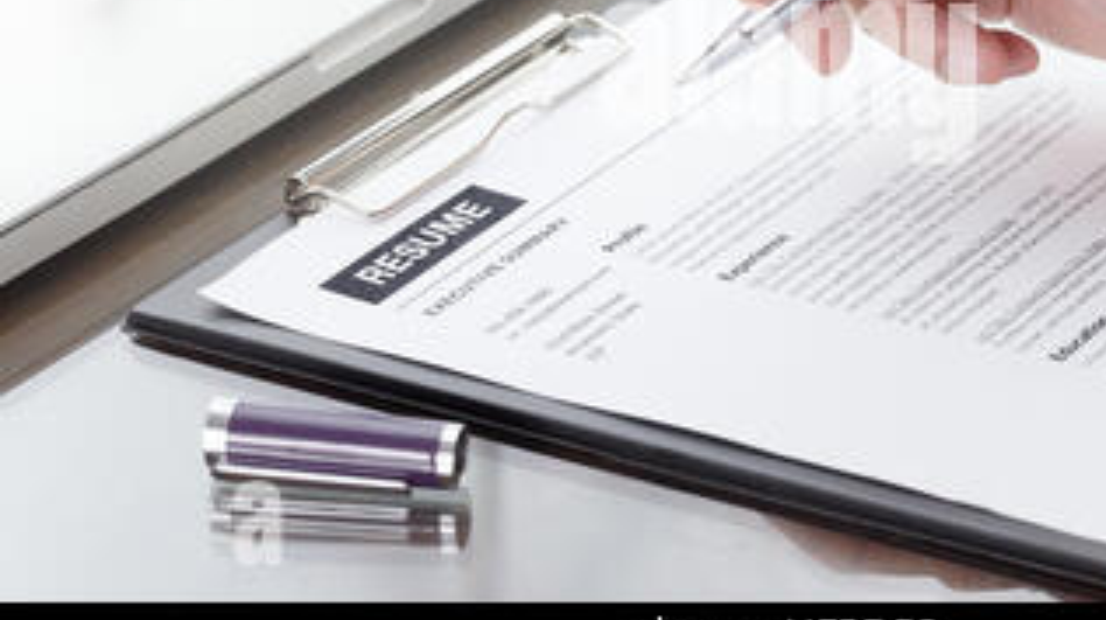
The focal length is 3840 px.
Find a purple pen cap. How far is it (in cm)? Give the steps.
Pixel: (330, 446)
Edge pixels: (204, 436), (463, 460)
Apparent span = √((463 - 204)² + (460 - 436)²) = 260 px
Physical span ≈ 5.3 cm
Depth = focal length · physical span / apparent span = 3840 · 5.3 / 260 = 78.3 cm
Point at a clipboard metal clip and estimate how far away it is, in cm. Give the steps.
Pixel: (453, 103)
Edge pixels: (288, 211), (614, 26)
Apparent span = √((614 - 288)² + (211 - 26)²) = 375 px
Physical span ≈ 8.9 cm
Depth = focal length · physical span / apparent span = 3840 · 8.9 / 375 = 91.1 cm
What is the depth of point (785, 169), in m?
0.874
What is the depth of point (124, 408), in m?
0.817
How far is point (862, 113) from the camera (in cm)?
90.2
